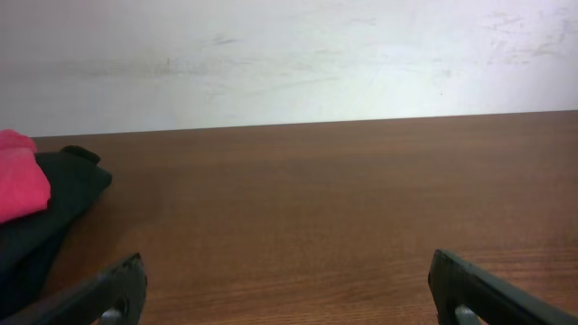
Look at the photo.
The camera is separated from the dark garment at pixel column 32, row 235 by 258 mm.
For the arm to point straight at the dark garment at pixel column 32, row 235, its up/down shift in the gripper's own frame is 99 mm down.
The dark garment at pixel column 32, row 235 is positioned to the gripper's left.
